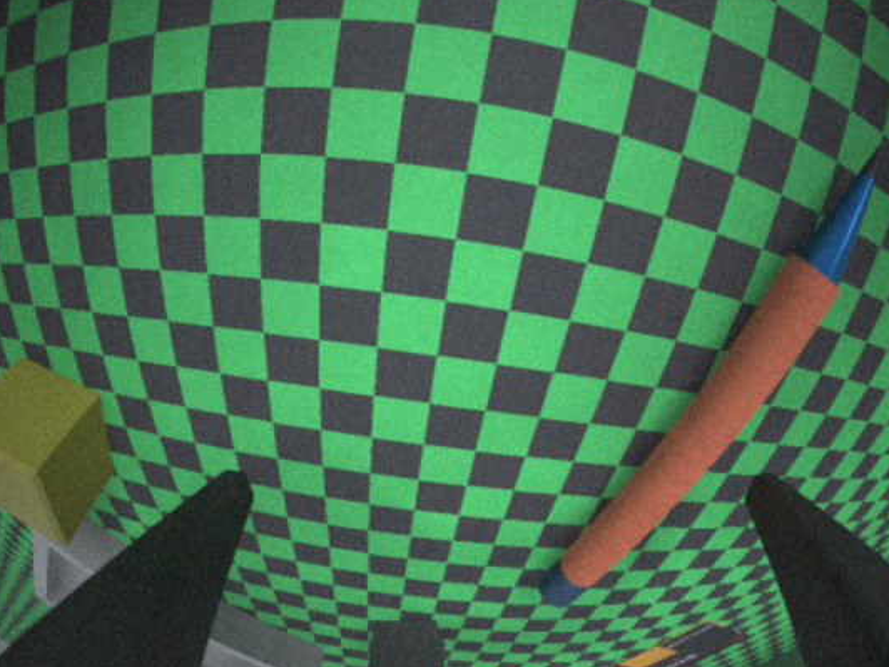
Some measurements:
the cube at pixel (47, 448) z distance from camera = 7 cm.
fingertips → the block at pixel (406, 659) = 9 cm.
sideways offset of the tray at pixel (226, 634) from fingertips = Left: 10 cm.
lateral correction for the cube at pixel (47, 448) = Left.
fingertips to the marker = 4 cm.
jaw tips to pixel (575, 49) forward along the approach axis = 1 cm.
